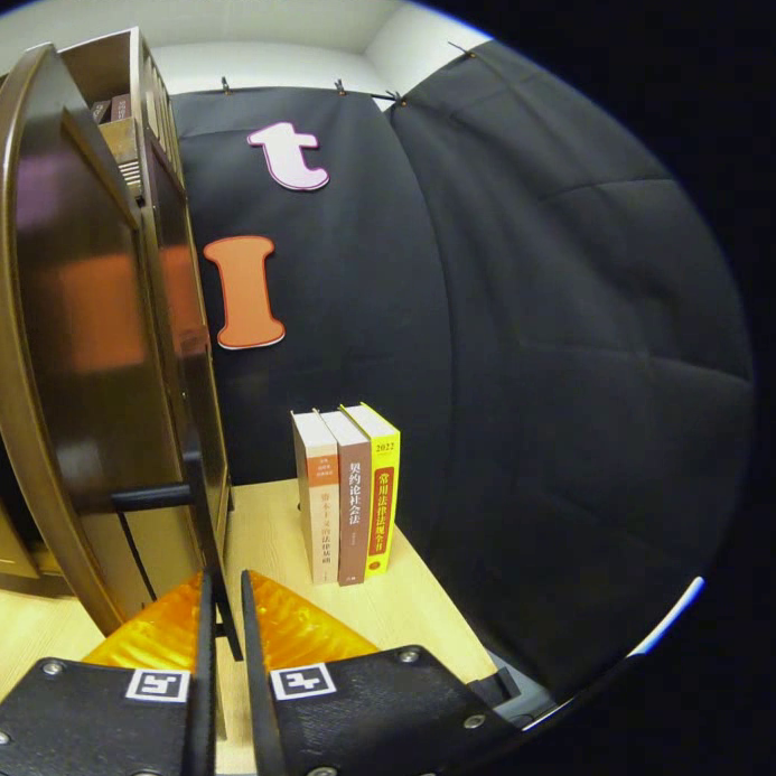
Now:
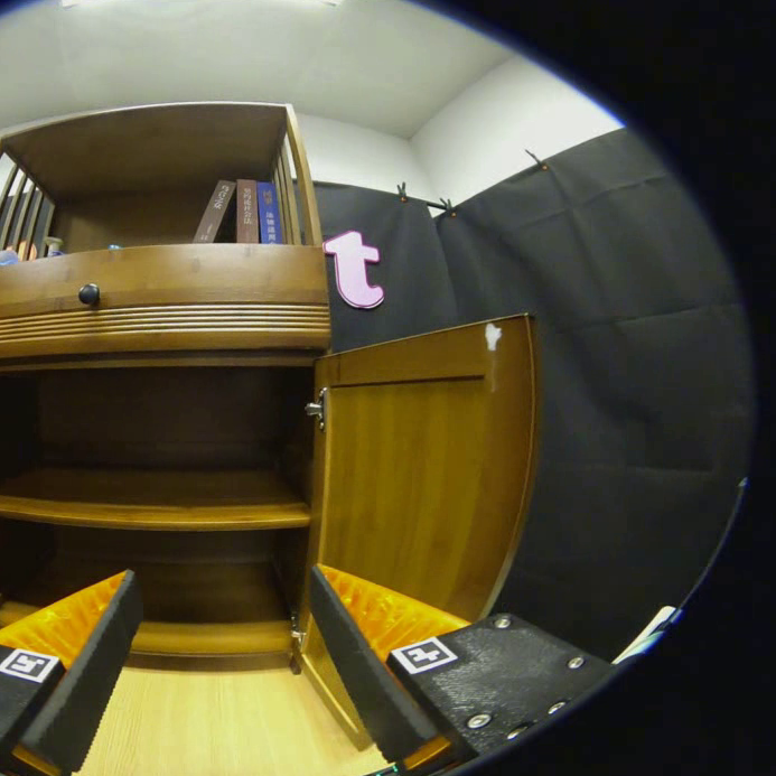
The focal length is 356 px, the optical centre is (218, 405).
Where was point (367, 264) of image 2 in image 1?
[304, 150]
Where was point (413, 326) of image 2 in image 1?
[367, 202]
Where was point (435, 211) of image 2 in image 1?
[383, 102]
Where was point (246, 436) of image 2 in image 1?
hidden
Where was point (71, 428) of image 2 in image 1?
hidden
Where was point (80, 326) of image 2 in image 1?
out of view
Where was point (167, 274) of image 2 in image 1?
out of view
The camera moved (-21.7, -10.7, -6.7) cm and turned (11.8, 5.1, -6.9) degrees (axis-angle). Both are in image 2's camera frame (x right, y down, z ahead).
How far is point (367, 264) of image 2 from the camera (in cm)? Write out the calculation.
Same point in image 1: (304, 150)
Lens distortion: too large to triangulate
Estimated depth ≈ 97.1 cm
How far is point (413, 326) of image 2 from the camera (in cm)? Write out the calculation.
Same point in image 1: (367, 202)
Lens distortion: too large to triangulate
Estimated depth ≈ 96.6 cm
